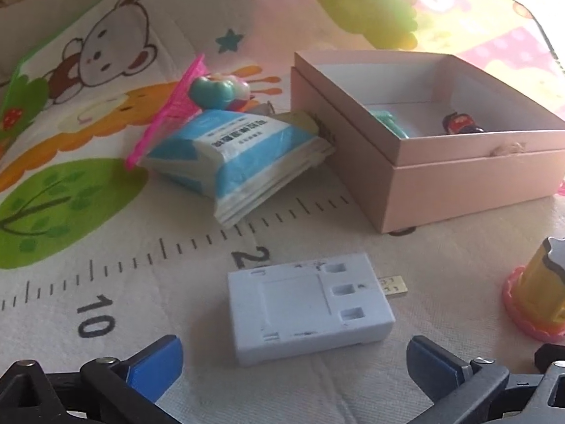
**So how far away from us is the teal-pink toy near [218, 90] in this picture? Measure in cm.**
about 27.8 centimetres

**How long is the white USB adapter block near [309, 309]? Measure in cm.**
about 7.6 centimetres

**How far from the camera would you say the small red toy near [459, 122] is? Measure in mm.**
about 314 millimetres

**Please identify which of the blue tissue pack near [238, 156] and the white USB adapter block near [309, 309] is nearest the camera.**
the white USB adapter block

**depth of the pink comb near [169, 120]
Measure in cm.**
about 30.6 centimetres

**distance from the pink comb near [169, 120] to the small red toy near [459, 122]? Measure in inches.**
about 10.7 inches

